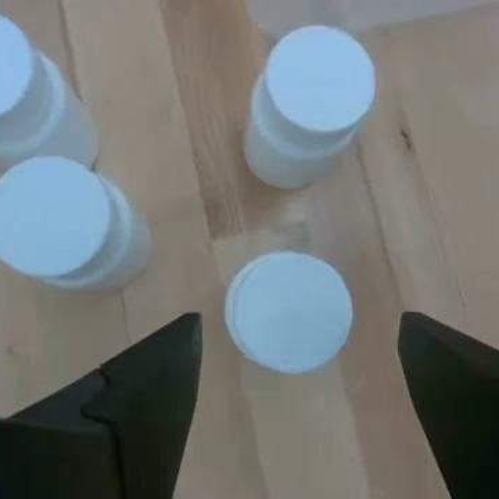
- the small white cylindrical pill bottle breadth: 4 centimeters
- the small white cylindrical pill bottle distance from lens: 13 centimeters
